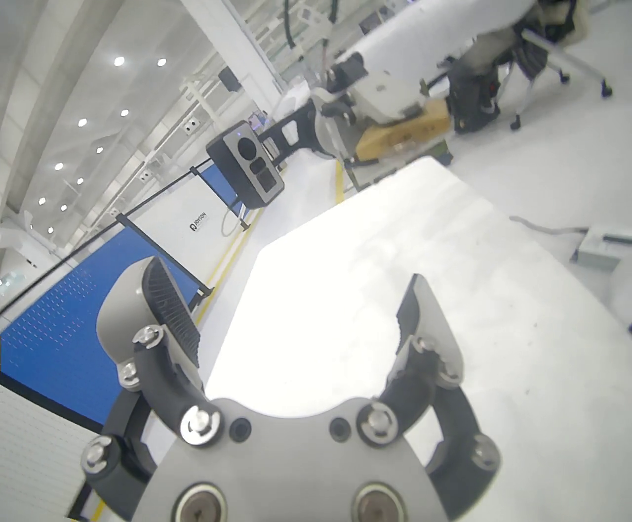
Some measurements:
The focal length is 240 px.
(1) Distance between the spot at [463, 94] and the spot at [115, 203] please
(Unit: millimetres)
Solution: Roughly 5686 millimetres in a straight line.
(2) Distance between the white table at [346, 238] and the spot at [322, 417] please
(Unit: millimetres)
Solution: Roughly 521 millimetres in a straight line.
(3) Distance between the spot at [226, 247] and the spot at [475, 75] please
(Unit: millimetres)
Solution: Roughly 3045 millimetres in a straight line.
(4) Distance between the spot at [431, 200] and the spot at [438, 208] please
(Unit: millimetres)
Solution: Roughly 37 millimetres in a straight line.
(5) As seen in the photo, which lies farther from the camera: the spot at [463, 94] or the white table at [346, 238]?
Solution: The spot at [463, 94] sits farther back.
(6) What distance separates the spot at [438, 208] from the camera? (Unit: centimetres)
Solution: The depth is 44.0 centimetres.
